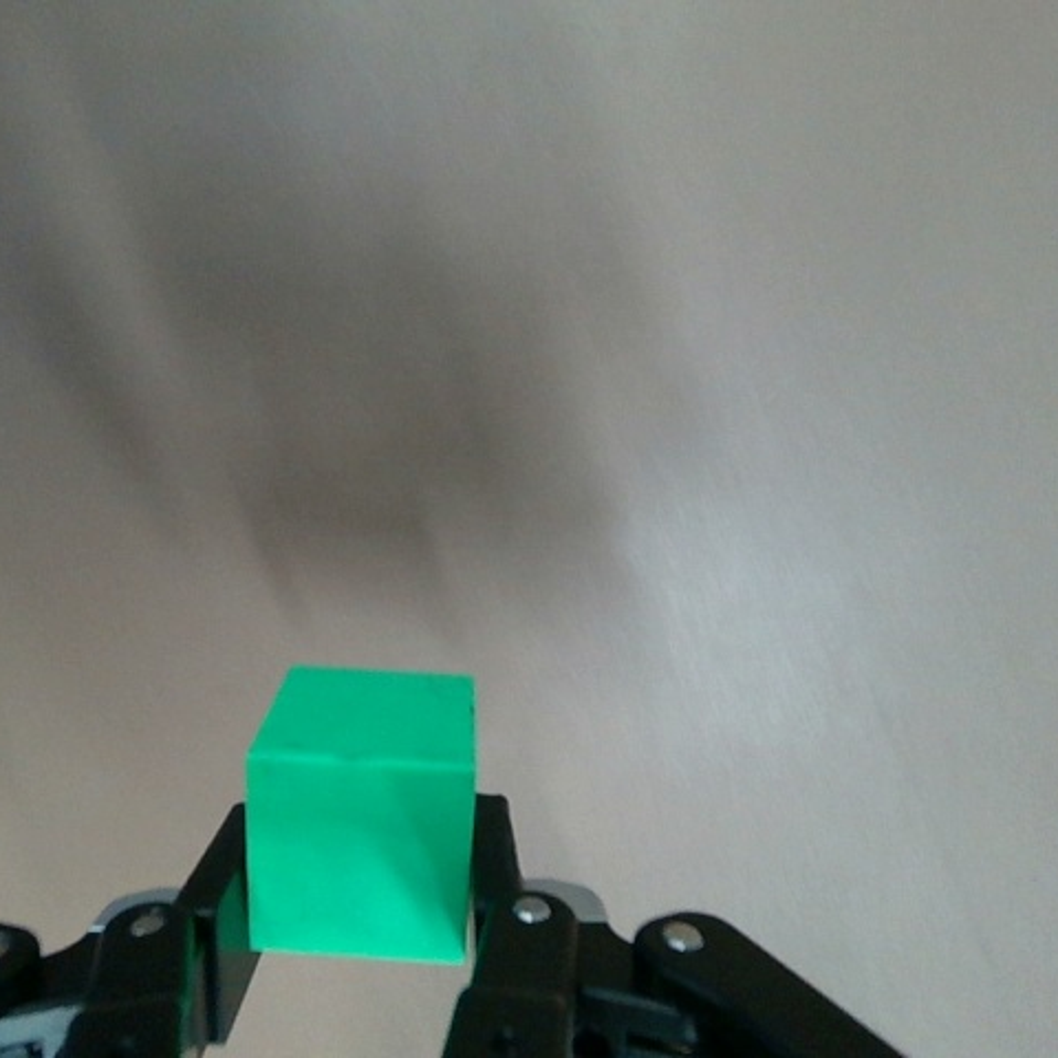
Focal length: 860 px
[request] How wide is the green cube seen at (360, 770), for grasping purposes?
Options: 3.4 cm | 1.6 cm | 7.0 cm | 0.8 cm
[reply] 3.4 cm
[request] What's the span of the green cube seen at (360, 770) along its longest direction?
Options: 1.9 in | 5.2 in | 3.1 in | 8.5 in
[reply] 1.9 in
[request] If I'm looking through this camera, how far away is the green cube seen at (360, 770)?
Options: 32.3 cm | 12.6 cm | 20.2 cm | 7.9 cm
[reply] 12.6 cm
